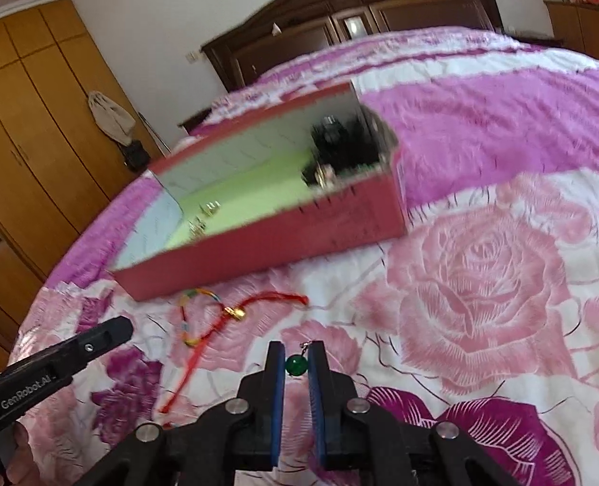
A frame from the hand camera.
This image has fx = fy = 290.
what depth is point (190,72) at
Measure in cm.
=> The depth is 190.5 cm.
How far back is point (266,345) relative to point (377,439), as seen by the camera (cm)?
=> 11.4 cm.
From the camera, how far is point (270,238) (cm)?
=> I'd say 19.9 cm.
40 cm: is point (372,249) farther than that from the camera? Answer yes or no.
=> no
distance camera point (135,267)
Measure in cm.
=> Roughly 22.9 cm from the viewpoint.
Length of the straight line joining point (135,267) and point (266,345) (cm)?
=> That's roughly 14.4 cm.
